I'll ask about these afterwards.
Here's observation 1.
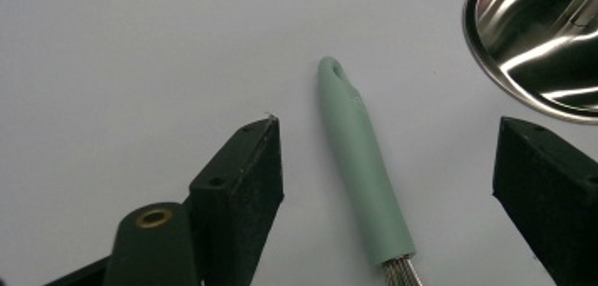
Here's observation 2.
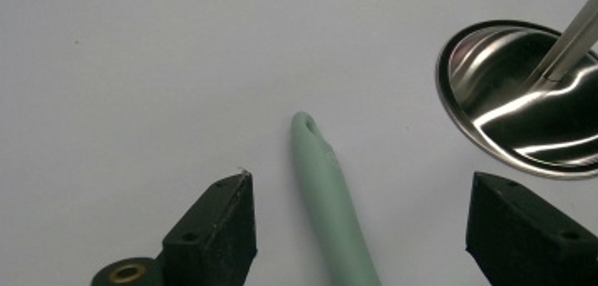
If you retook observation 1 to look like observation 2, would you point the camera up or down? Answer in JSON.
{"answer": "up"}
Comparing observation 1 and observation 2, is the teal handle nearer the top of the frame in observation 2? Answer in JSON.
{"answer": "no"}
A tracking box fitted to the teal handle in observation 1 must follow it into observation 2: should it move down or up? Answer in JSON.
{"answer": "down"}
